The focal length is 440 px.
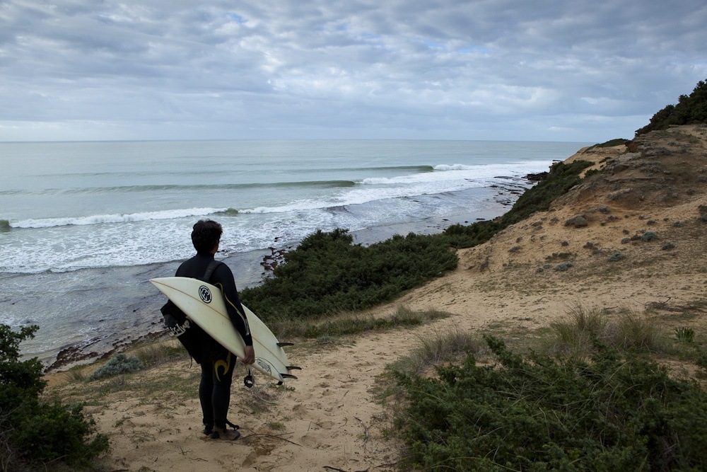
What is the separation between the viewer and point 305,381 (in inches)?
206

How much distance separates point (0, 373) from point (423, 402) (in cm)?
323

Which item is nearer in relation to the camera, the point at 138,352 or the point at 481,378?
the point at 481,378

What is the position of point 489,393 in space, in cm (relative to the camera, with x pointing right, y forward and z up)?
(105, 341, -121)

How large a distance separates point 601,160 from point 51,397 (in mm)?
18722

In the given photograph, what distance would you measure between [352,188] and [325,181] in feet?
13.3

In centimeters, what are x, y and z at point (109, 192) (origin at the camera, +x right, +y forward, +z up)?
(-1880, 3419, 337)

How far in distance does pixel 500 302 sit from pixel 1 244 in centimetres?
2032

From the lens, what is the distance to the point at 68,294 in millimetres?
12438

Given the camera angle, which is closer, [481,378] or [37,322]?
[481,378]

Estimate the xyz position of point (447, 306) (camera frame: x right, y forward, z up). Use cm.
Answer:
(187, 888, -140)

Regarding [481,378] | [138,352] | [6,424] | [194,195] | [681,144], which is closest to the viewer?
[6,424]

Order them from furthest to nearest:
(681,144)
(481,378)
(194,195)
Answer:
(194,195) > (681,144) > (481,378)

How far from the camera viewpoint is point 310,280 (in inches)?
452

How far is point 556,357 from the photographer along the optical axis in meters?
3.83

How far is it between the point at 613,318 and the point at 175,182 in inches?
1543

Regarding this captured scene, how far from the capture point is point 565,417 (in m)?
2.86

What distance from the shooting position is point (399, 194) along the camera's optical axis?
3238 centimetres

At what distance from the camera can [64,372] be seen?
316 inches

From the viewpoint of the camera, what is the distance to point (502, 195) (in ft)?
104

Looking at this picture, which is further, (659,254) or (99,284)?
(99,284)

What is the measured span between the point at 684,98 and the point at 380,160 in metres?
52.0

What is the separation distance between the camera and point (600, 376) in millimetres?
3316
